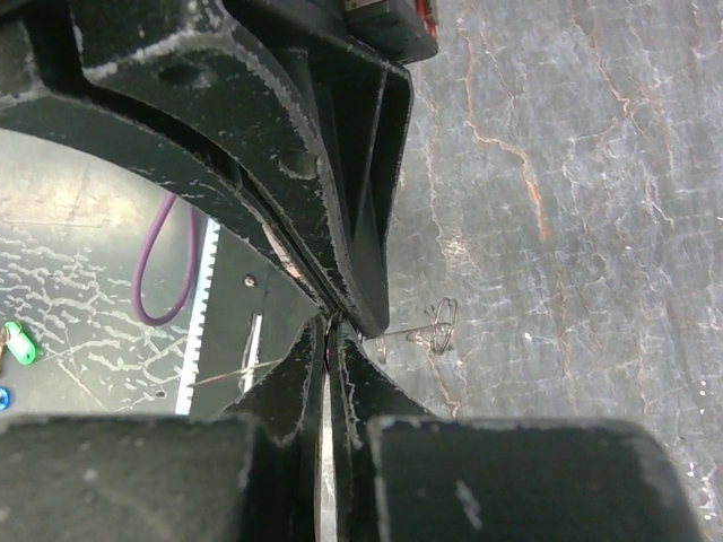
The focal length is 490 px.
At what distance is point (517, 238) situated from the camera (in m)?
0.41

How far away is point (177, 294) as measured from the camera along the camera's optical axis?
1.449ft

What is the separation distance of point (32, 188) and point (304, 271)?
1.572 ft

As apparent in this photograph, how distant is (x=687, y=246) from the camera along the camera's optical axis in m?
0.40

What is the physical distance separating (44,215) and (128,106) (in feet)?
1.58

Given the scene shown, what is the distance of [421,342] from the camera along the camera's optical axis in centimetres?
41.3

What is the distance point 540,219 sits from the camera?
41.3 centimetres

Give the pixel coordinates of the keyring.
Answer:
(426,330)

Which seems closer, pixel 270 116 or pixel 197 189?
pixel 270 116

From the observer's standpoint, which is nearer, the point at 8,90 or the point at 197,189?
the point at 8,90

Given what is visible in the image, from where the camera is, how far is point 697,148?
405mm

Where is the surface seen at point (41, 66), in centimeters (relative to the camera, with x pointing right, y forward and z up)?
(-4.5, 6.6, 2.9)

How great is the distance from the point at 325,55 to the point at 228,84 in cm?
3.4

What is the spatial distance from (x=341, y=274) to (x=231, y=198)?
0.04 metres

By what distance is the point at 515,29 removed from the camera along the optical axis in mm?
436

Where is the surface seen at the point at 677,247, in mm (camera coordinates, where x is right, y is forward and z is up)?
(248, 398, 18)

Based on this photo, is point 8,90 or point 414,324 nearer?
point 8,90

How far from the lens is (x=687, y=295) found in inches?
15.46
